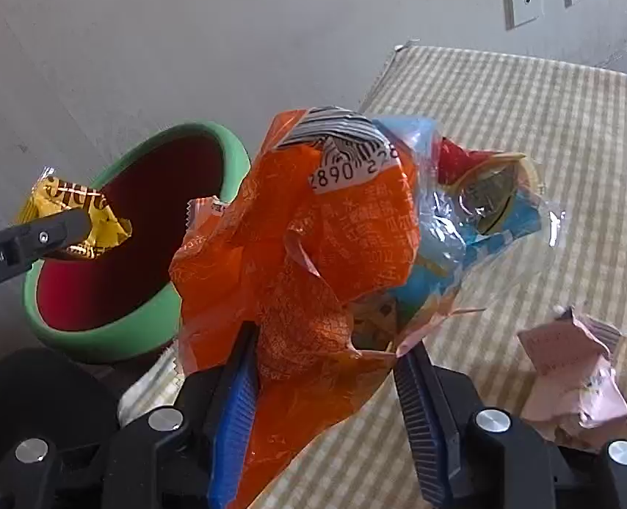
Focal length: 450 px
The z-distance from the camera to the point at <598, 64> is 829 millimetres.
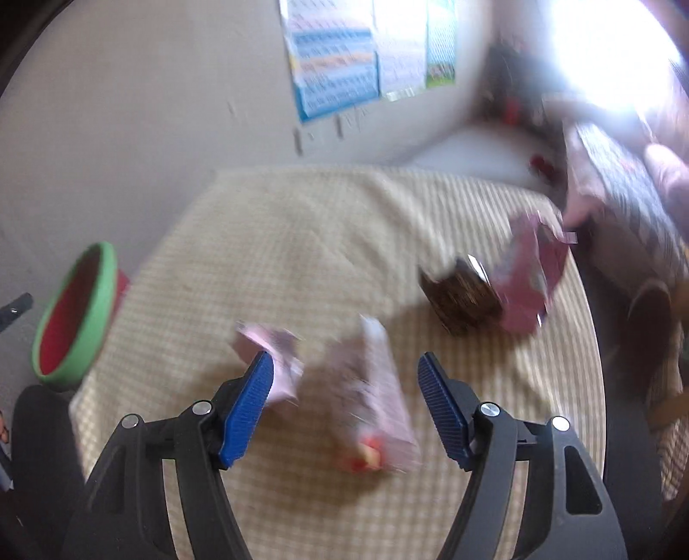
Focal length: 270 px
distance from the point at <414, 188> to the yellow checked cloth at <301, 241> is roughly 160 millimetres
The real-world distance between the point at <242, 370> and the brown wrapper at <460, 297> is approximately 171 millimetres.
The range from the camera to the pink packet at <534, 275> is 162 millimetres.
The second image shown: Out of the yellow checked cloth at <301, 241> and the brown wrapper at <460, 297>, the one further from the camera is the yellow checked cloth.
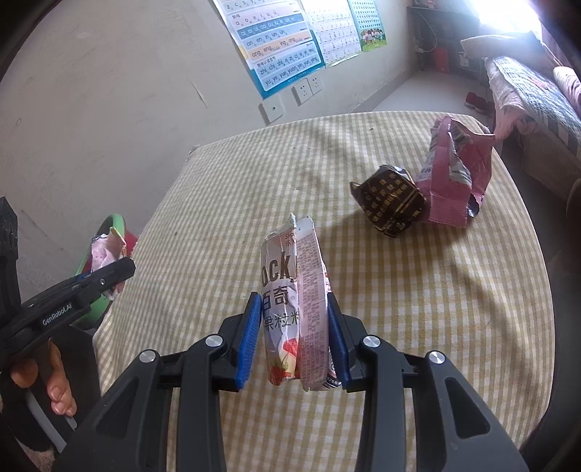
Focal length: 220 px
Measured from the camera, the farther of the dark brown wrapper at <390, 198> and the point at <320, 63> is the point at <320, 63>.
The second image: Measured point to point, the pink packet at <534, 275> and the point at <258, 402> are 198 millimetres apart.
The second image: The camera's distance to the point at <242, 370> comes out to 188 millimetres.
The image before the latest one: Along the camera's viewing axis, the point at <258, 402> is 90 millimetres out.
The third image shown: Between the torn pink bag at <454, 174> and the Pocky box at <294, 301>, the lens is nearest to the Pocky box.
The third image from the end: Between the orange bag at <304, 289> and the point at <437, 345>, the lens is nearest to the orange bag at <304, 289>.
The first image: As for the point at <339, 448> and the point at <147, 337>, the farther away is the point at <147, 337>.
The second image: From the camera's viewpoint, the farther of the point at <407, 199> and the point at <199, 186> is the point at <199, 186>.
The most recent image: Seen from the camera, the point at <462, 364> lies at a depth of 99 millimetres.
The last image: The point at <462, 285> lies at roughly 127 millimetres from the camera.
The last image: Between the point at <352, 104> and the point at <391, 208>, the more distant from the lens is the point at <352, 104>.
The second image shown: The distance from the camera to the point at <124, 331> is 212 millimetres.
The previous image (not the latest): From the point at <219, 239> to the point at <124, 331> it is 157 millimetres.
